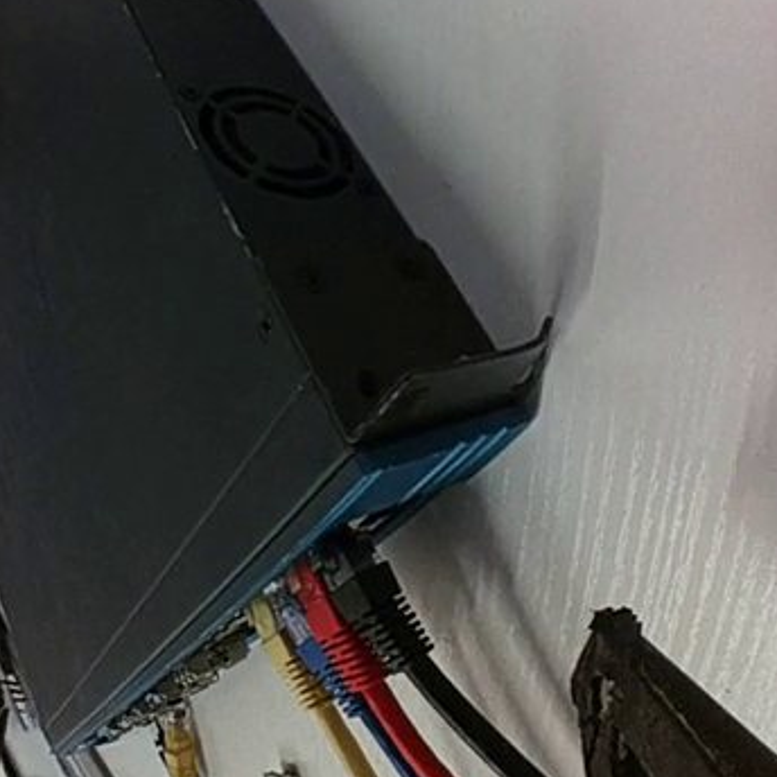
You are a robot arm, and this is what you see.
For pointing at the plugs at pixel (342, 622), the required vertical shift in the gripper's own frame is down.
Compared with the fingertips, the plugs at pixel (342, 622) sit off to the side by 1.2 cm right.
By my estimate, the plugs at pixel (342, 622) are 15.6 cm from the camera.
